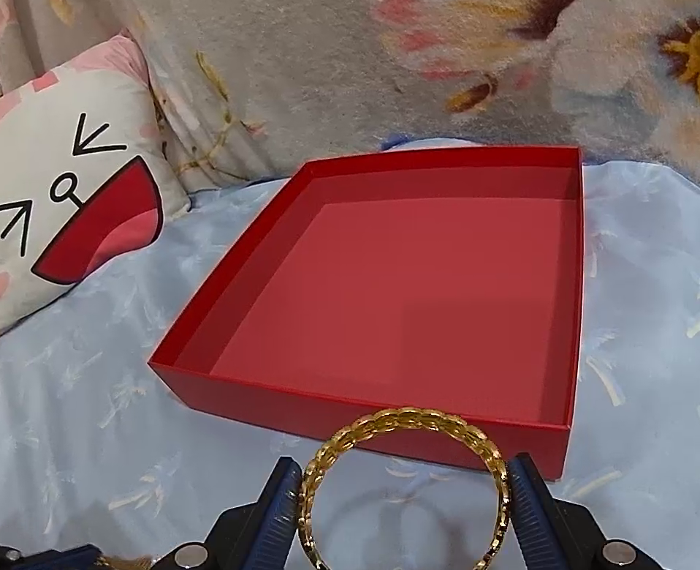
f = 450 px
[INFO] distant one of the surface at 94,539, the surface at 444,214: The surface at 444,214
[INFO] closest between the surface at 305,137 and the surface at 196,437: The surface at 196,437
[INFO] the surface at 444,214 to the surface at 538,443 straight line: 23.6 cm
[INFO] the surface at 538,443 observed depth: 16.1 cm
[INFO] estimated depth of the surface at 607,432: 19.3 cm
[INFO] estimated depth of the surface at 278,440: 24.7 cm
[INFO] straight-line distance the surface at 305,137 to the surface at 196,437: 33.5 cm
